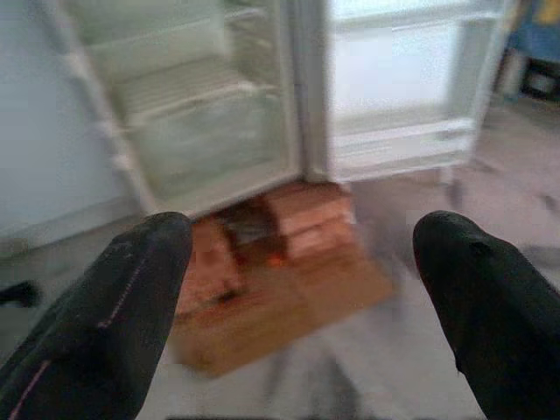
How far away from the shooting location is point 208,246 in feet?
3.009

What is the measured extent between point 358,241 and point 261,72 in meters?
0.586

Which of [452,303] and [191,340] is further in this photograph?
[191,340]

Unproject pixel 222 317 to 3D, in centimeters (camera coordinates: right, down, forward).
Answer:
(-15.7, 28.9, 96.7)

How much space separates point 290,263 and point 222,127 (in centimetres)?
44.0

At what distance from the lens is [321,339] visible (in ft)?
2.940

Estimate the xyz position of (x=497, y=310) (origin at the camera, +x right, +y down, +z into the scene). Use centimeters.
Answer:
(4.0, 1.9, 6.6)

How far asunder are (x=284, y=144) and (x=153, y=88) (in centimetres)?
36.6

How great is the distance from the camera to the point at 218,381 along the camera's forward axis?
846mm

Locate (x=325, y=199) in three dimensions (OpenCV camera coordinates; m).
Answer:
(0.121, -0.030, 0.983)

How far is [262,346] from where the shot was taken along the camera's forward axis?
896 millimetres

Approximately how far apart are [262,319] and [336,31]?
2.313 feet

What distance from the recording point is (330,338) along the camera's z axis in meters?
0.896

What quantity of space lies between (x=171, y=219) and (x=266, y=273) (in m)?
0.991

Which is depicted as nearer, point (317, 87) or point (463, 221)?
point (463, 221)

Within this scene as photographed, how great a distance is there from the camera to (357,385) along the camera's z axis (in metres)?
0.813

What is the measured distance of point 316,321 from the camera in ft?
3.053

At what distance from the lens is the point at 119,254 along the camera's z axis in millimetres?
72

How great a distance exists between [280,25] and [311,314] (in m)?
0.694

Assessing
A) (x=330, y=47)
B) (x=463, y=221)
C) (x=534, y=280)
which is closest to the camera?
(x=534, y=280)

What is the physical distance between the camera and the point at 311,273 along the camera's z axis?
1046 mm

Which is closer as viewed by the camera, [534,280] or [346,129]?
[534,280]

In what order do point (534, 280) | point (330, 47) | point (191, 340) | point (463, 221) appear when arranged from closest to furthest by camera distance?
point (534, 280)
point (463, 221)
point (330, 47)
point (191, 340)
